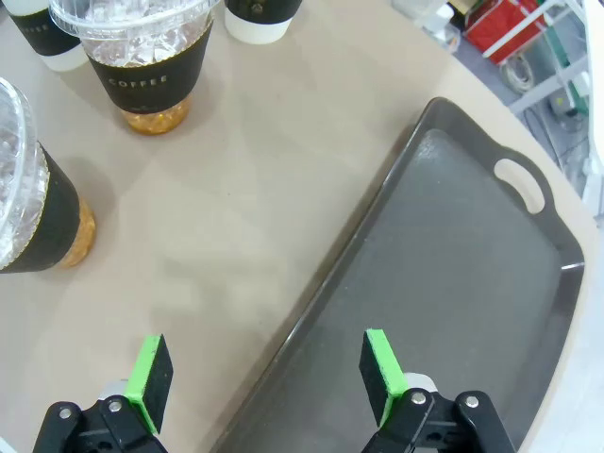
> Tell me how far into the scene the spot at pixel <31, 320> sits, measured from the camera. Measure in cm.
19.7 centimetres
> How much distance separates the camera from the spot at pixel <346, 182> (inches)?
11.0 inches
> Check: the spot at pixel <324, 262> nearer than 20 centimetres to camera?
No
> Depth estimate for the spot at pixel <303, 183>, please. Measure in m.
0.269 metres
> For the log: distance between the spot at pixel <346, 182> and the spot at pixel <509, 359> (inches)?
9.9 inches
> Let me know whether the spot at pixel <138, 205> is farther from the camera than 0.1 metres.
Yes
